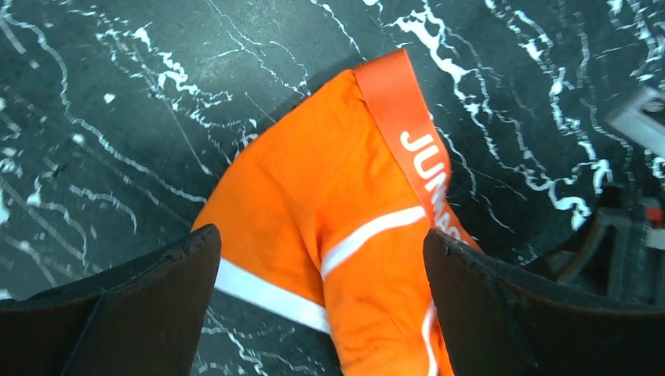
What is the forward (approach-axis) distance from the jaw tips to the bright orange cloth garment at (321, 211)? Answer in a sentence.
Only counting the approach direction, the bright orange cloth garment is forward of the fingertip plane by 4cm.
